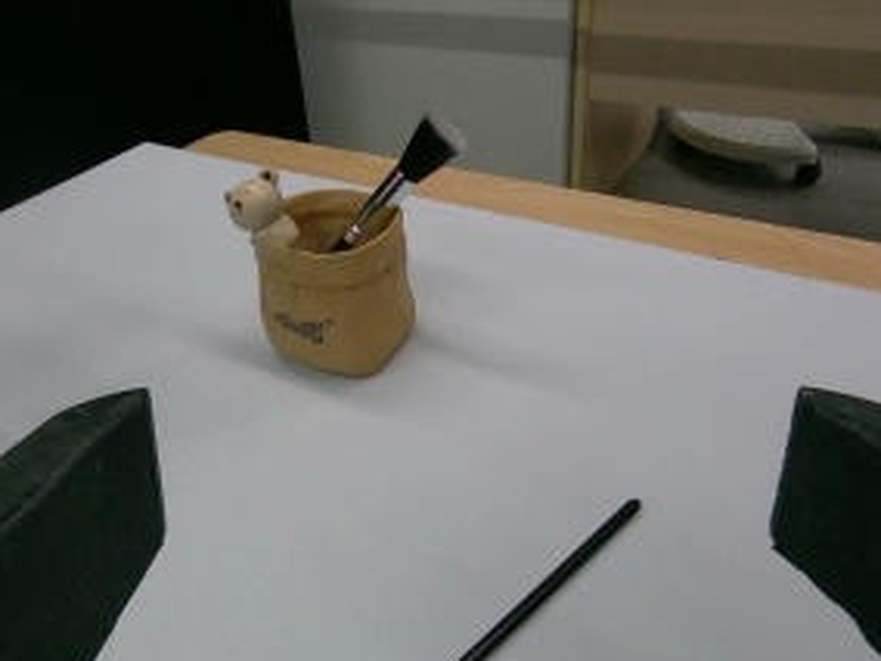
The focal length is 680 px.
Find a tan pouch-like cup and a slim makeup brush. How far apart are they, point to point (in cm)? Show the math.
Tan pouch-like cup: pixel (336, 296), depth ≈ 32.9 cm
Slim makeup brush: pixel (435, 144), depth ≈ 31.4 cm
Gap across the image ≈ 8.4 cm
Depth gap = 32.9 − 31.4 = 1.5 cm
Straight-line distance = √(gap across the image² + depth gap²) = √(8.4² + 1.5²) = 8.5 cm
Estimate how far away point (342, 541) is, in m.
0.282
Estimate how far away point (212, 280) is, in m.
0.459
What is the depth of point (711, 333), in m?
0.364
